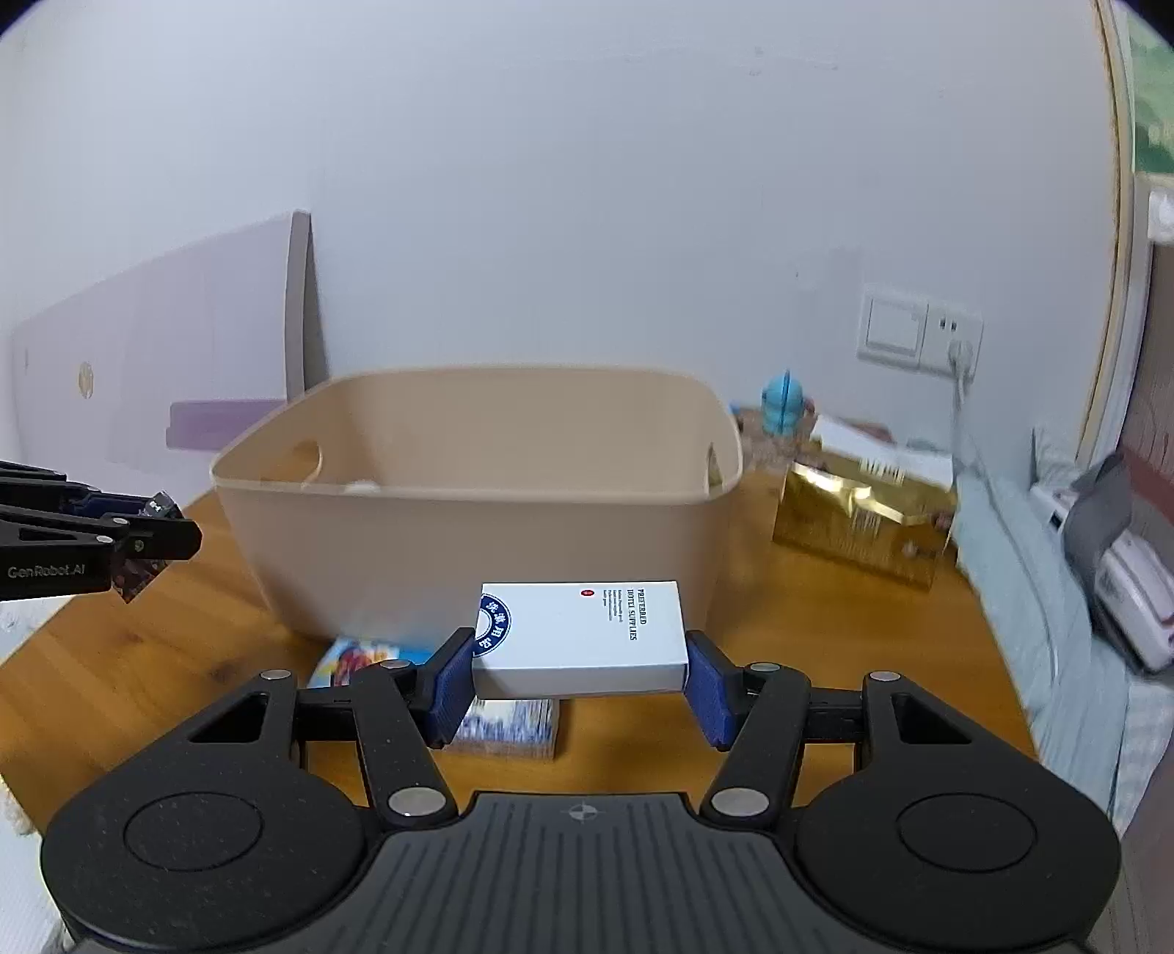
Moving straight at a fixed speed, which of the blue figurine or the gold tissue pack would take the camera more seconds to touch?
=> the blue figurine
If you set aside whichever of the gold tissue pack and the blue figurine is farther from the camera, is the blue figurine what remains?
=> no
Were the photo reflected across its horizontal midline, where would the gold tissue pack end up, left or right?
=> right
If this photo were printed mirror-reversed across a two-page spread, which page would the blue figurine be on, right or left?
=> left
